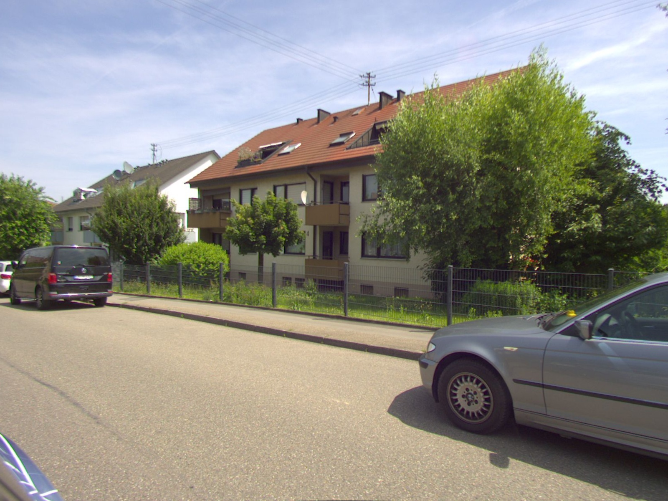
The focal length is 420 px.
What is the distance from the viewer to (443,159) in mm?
11817

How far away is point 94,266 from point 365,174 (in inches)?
469

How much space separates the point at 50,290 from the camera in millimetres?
12540

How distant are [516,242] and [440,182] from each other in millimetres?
3453

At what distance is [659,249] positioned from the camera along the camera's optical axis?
36.3ft

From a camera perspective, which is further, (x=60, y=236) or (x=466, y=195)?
(x=60, y=236)

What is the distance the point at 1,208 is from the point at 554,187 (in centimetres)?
4440

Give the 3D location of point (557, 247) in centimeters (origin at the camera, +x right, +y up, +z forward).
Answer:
(676, 8, 1243)

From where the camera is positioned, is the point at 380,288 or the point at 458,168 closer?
the point at 458,168

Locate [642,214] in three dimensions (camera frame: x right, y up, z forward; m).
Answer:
(8.01, 0.91, 10.60)

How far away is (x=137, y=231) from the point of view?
22.3m

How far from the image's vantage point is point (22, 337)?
323 inches

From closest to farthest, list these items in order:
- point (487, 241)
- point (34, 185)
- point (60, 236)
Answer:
1. point (487, 241)
2. point (34, 185)
3. point (60, 236)

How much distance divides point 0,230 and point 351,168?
33.9 m

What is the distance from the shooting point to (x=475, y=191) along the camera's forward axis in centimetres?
1090

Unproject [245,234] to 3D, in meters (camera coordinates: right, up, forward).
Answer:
(-3.39, 0.59, 16.16)

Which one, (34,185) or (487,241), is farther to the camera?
(34,185)

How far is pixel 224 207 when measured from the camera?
96.9 feet

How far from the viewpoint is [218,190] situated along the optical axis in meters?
29.1

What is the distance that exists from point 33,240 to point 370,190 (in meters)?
33.5

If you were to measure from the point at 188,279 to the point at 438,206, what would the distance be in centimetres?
1430

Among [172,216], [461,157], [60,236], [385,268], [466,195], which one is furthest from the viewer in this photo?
[60,236]

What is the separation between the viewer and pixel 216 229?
29229mm
